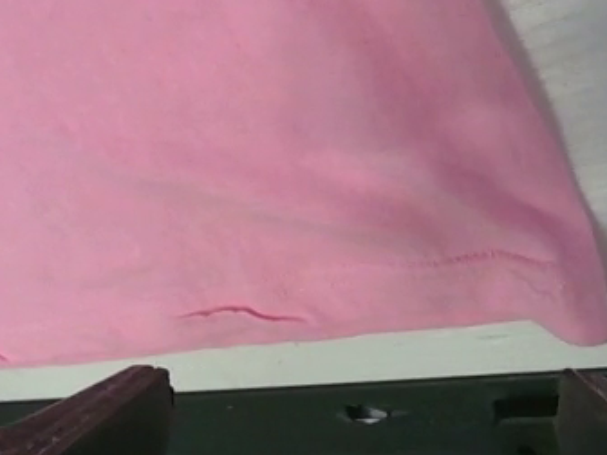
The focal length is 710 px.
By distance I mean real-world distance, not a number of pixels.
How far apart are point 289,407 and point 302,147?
0.131m

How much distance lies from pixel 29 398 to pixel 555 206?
0.131 metres

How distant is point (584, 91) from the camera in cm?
15.6

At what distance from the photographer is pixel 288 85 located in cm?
18.9

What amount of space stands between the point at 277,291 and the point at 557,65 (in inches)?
5.03

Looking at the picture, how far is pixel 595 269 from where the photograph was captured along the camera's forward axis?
18.4 cm

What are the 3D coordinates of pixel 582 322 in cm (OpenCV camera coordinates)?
(7.9, 2.7, 19.5)

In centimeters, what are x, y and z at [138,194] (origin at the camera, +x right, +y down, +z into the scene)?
(-5.6, -1.1, 24.6)

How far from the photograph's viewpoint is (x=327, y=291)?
0.773 ft

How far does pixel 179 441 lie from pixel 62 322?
0.082 m

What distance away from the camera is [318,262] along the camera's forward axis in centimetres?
22.9

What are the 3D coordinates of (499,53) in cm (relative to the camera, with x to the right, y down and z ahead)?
(4.5, -4.0, 15.8)

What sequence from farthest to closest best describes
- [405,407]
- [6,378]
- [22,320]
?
[6,378]
[22,320]
[405,407]

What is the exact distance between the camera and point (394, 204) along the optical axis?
0.200m

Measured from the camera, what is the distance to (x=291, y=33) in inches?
7.03

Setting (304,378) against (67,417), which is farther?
(304,378)

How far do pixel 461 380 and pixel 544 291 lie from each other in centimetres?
5.4

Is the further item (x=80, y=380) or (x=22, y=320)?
(x=22, y=320)

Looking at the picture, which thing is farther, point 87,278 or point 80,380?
point 87,278

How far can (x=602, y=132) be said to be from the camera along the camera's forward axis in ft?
0.524

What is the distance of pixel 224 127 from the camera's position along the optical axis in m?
0.209

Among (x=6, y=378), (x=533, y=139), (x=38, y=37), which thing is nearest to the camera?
(x=533, y=139)

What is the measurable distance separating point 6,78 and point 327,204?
4.51 inches
